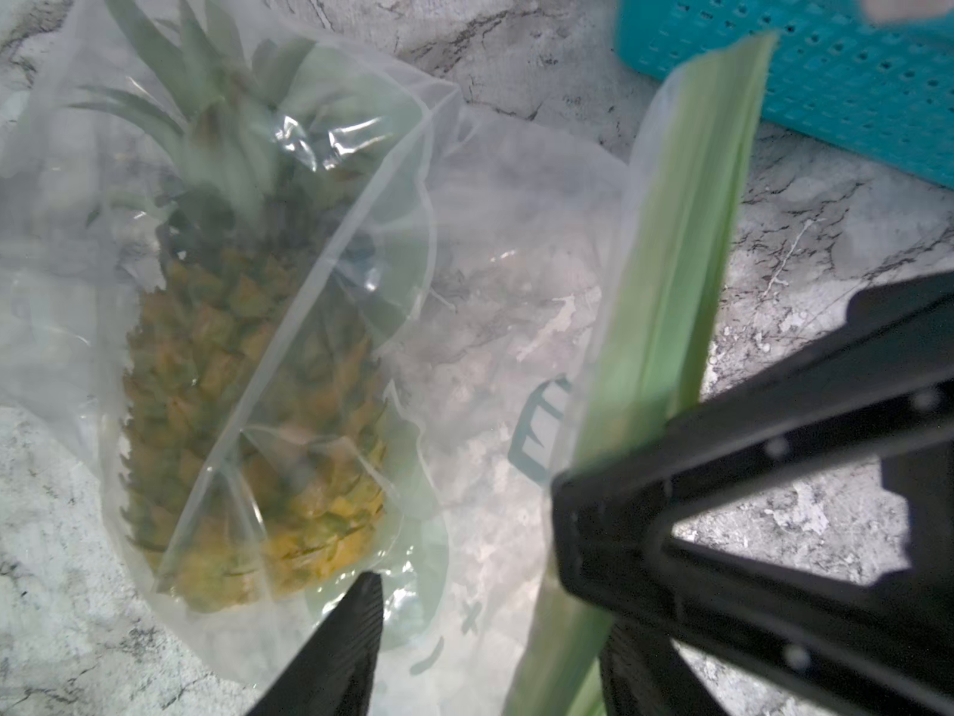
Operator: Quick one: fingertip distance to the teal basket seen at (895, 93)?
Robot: 26.0 cm
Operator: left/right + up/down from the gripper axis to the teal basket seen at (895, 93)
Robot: 18.4 cm to the right, then 10.9 cm up
